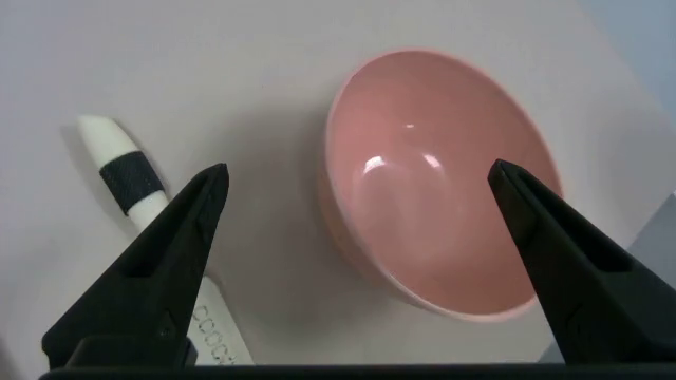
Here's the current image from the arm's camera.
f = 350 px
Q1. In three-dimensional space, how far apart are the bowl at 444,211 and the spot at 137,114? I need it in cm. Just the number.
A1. 21.1

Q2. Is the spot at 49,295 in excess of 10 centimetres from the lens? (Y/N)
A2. Y.

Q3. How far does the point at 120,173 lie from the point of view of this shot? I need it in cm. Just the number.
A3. 18.0

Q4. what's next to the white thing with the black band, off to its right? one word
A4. bowl

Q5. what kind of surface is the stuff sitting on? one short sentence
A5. It's sitting on a plain, pale off-white surface.

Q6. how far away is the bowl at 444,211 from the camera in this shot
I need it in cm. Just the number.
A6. 23.8

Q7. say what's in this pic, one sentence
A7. A black two-fingered gripper is over a pale surface with an empty pink bowl and a long white object with a black band.

